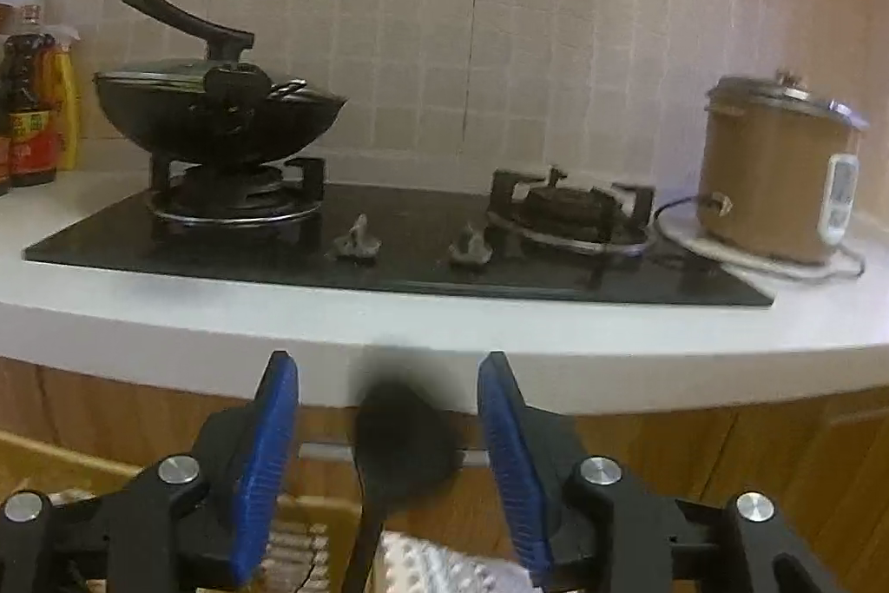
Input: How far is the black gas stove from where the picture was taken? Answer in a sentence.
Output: The black gas stove sits about 57.9 centimeters away.
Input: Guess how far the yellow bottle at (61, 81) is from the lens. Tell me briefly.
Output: About 77.8 centimeters from the camera.
